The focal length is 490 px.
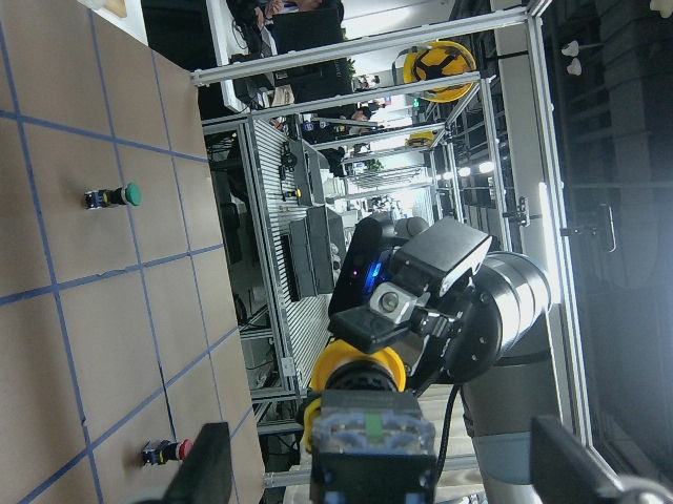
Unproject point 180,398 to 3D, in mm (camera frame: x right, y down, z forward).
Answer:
(-326, 297, 1000)

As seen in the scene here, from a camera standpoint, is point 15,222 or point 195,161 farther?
point 195,161

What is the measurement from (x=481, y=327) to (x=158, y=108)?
101.7 cm

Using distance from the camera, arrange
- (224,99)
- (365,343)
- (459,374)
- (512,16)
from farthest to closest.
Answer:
(224,99) → (512,16) → (459,374) → (365,343)

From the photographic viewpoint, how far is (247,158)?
198.2 centimetres

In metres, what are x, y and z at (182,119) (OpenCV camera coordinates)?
(-0.397, -0.341, 1.233)

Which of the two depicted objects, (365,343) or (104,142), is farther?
(104,142)

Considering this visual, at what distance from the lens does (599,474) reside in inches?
4.39

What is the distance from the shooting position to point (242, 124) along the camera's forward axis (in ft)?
6.544

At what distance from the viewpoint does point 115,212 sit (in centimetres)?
86.9

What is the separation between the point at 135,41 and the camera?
1.040 metres

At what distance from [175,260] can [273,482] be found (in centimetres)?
77.5

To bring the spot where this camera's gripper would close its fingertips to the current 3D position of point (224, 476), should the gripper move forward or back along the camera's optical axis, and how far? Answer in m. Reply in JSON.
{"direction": "back", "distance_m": 0.022}

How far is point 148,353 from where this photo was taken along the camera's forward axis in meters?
0.907

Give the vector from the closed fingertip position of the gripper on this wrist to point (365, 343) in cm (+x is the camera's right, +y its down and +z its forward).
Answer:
(-0.2, -2.0, 4.2)

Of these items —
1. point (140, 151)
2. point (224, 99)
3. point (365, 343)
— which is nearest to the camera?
point (365, 343)

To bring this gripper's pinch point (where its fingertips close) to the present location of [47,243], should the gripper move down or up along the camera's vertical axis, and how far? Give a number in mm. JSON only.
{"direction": "up", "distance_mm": 73}

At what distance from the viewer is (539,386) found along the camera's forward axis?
40.0 cm

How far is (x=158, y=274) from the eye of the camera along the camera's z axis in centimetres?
98.9

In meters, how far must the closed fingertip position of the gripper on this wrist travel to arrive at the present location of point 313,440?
0.041

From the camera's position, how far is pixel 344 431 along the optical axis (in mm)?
196

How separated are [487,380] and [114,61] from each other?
91.1 centimetres

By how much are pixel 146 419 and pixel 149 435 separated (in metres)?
0.029

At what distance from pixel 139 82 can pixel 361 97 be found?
3.501 ft

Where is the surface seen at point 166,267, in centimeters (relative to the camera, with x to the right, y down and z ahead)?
(-36.5, 2.8, 103.0)

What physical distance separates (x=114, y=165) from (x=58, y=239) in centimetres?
22.8
